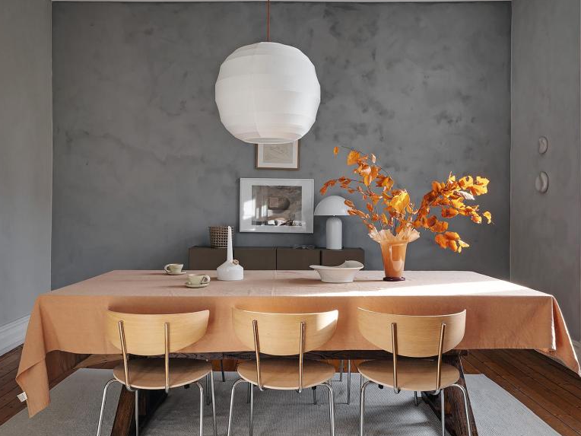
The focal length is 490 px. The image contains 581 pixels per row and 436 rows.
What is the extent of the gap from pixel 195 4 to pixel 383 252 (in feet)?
11.5

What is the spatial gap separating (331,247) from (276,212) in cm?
70

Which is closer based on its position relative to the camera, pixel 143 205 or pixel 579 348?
pixel 579 348

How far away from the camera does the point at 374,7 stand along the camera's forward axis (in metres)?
4.94

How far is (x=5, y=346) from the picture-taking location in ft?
13.8

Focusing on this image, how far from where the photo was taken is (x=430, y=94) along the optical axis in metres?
4.96

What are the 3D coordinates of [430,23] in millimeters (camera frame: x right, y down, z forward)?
(1436, -1992, 4931)

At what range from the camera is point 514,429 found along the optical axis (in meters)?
2.75

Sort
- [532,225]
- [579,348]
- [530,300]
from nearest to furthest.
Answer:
[530,300] → [579,348] → [532,225]

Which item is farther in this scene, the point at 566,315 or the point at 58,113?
the point at 58,113

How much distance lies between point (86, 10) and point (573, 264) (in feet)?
16.8

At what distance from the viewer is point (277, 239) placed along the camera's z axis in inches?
196

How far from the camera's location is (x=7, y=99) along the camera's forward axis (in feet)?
13.9

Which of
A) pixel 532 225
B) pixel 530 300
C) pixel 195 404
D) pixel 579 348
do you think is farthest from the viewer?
pixel 532 225

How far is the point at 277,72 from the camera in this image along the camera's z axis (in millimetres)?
2425

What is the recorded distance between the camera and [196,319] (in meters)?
2.23

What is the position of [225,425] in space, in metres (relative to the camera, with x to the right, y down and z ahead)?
(-0.38, 1.20, 2.83)

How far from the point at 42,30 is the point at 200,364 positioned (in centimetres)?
400

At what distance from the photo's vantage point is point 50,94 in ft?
16.3

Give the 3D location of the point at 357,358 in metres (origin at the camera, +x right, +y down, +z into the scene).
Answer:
(0.35, 0.73, 2.54)

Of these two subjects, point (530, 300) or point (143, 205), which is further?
point (143, 205)

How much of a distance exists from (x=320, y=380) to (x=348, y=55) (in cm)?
364

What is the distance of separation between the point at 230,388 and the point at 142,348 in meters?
1.36
